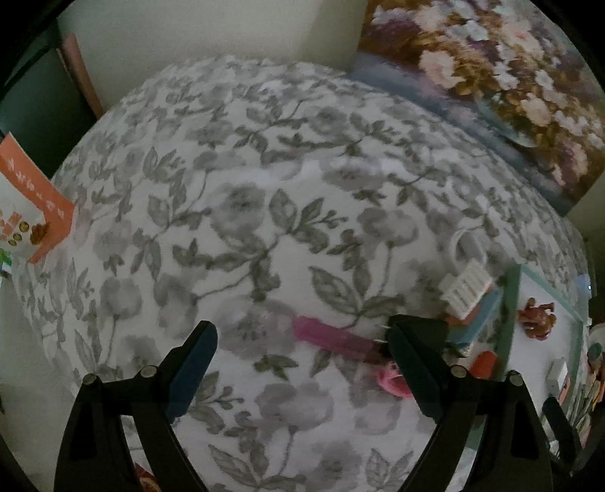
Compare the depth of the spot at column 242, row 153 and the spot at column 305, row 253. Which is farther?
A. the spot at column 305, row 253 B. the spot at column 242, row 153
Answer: B
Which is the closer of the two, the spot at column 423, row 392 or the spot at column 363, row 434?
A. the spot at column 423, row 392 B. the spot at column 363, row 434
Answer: A
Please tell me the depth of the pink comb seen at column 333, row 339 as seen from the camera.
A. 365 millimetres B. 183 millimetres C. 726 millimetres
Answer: B
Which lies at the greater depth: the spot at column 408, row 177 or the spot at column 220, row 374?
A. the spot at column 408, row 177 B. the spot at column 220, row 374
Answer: A
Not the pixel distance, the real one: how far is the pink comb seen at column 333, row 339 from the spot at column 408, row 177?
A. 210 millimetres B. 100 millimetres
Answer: A
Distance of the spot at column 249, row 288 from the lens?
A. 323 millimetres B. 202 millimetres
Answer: B
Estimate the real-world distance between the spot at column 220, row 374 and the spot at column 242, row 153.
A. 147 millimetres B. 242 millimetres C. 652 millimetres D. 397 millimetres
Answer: B
